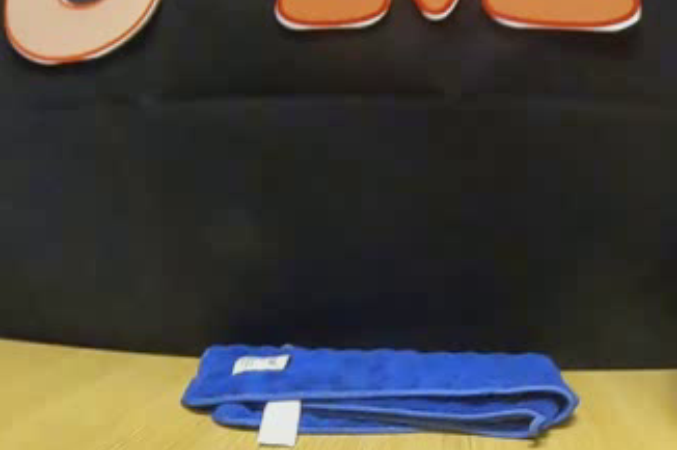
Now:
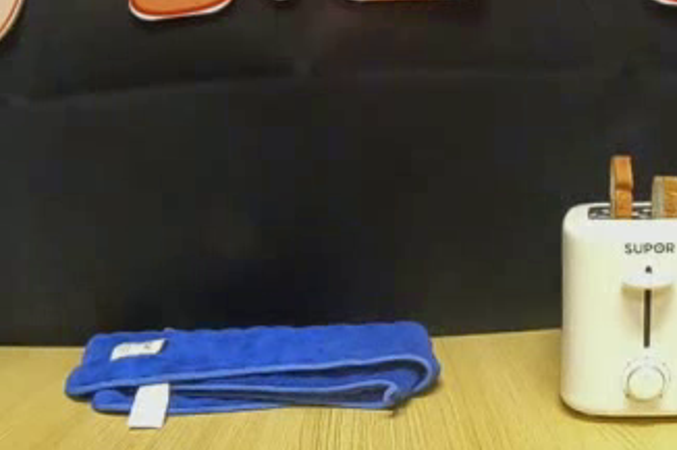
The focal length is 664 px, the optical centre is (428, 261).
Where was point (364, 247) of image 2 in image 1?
[501, 275]
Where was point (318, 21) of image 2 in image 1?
[471, 44]
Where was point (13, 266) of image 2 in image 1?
[127, 268]
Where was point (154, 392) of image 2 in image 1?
[284, 409]
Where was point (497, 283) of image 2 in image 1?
[619, 320]
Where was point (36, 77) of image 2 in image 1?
[168, 78]
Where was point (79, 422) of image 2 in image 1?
[202, 435]
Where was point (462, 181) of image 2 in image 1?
[605, 214]
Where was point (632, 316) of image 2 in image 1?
out of view
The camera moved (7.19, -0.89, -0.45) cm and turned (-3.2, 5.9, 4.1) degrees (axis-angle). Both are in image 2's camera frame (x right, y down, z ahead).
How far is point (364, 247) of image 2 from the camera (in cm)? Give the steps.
In image 1: (501, 275)
Lens distortion: small
With the camera's turn undone = (501, 275) rotated by (3.2, -5.9, -4.1) degrees = (432, 235)
Parallax in x = 432 - 364 = 68 px
Pixels from centre = 432 - 428 = 4 px
Depth = (focal length × move right - pixels from centre × move ahead) / parallax = (664 × 7.19 - 4 × (-0.45)) / 68 = (4774.16 - (-1.8)) / 68 = 4775.96 / 68 = 70.2 cm
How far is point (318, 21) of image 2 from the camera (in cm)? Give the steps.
In image 1: (471, 44)
Lens distortion: too large to triangulate
Depth by eye ≈ 63.9 cm
